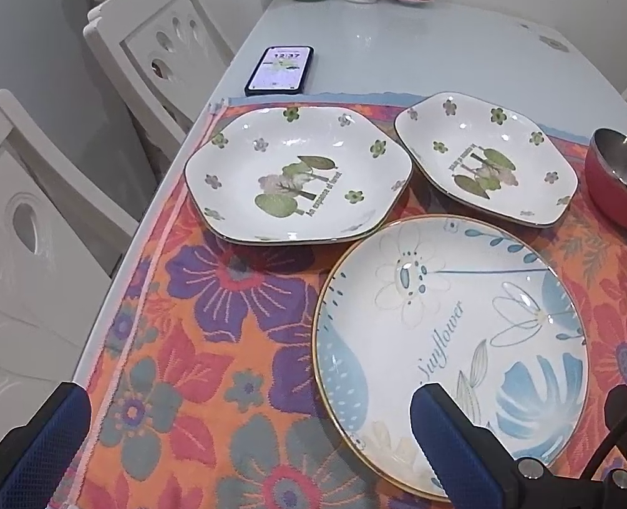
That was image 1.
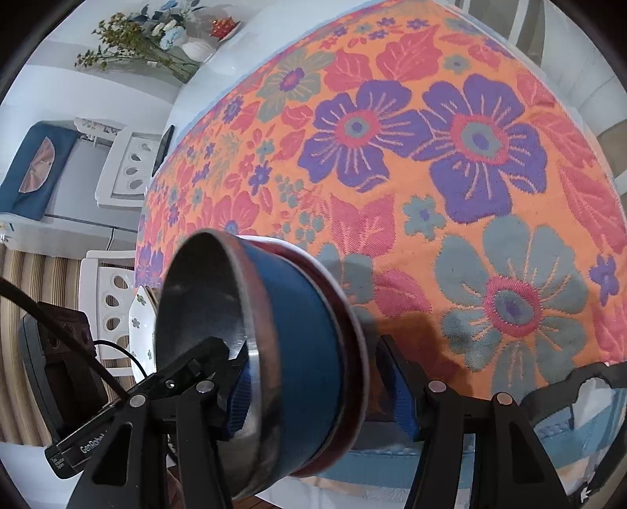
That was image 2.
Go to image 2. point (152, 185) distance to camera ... 19 in
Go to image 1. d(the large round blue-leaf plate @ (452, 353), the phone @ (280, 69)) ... 18 in
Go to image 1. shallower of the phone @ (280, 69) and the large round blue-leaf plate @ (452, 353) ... the large round blue-leaf plate
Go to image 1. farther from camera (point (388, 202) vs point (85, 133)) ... point (85, 133)
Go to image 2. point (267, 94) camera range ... 10 in
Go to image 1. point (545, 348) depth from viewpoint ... 9 in
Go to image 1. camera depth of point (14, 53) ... 24 in
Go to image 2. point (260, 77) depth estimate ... 10 in
